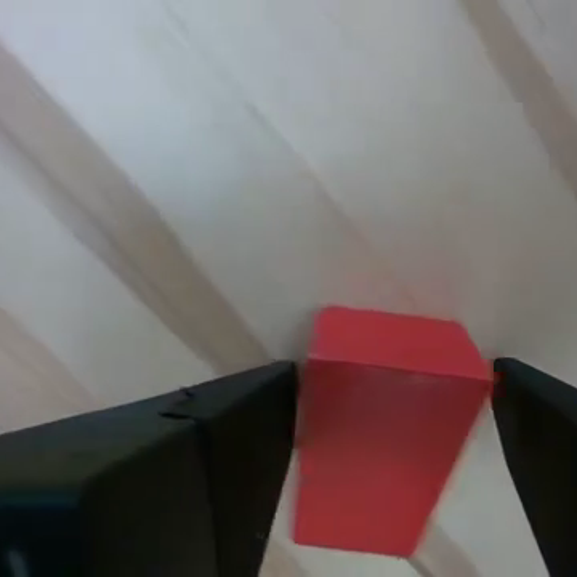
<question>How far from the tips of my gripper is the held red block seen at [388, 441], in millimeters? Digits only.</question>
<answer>15</answer>
